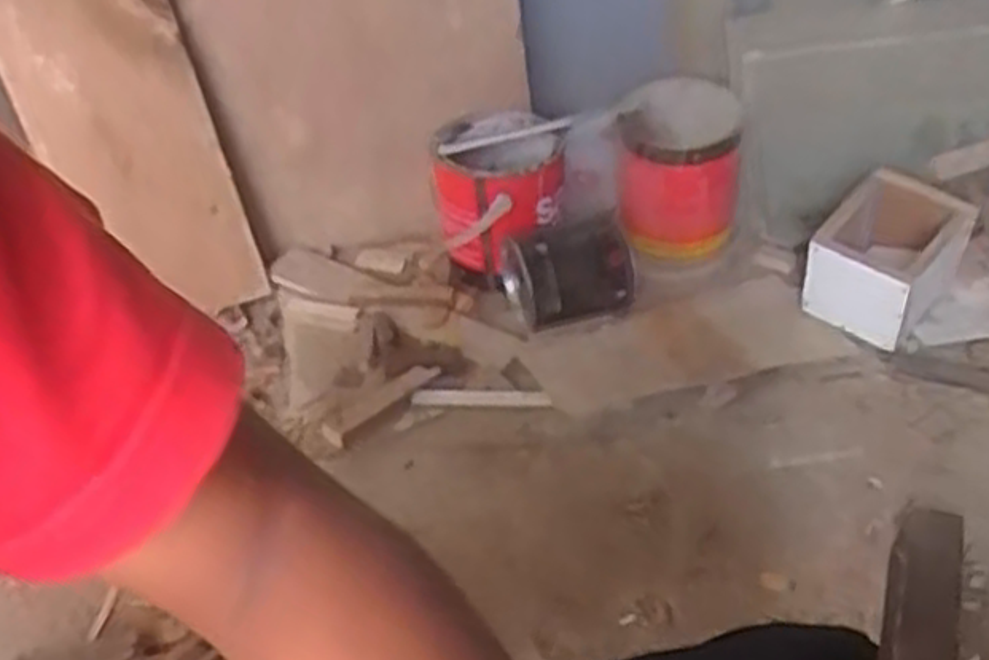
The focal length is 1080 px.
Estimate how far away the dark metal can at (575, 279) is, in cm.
123.0
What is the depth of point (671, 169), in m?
1.277
